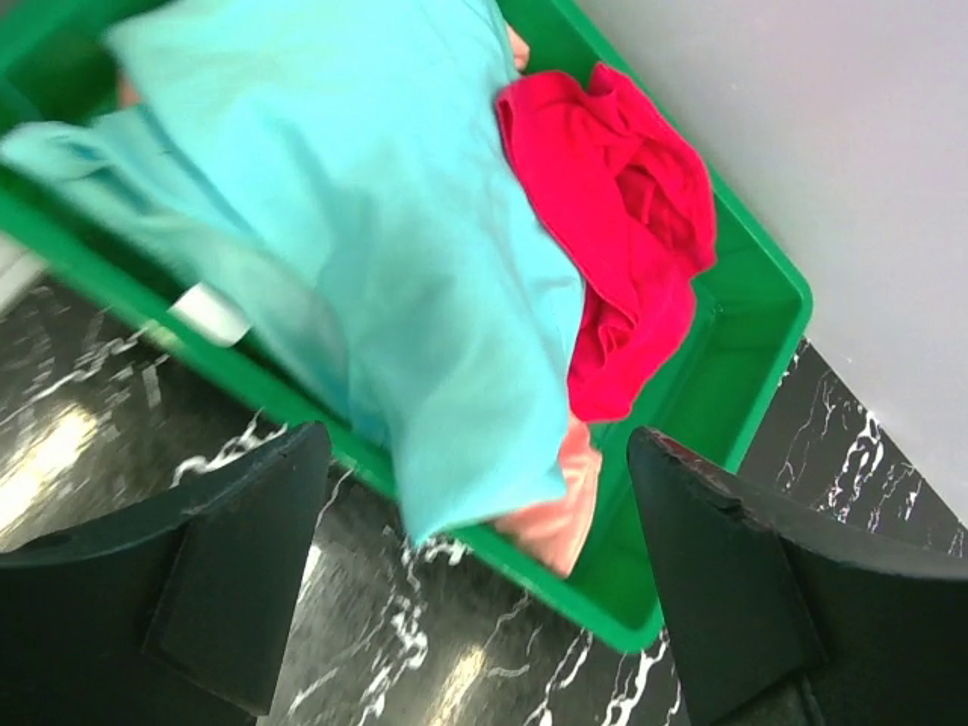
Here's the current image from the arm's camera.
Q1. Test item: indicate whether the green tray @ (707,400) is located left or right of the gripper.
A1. right

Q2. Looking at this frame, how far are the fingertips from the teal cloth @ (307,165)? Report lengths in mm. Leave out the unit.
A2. 128

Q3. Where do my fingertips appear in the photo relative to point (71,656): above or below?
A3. above

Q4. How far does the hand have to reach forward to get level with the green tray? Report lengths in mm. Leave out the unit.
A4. 143

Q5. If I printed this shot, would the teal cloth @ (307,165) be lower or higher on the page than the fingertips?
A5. higher

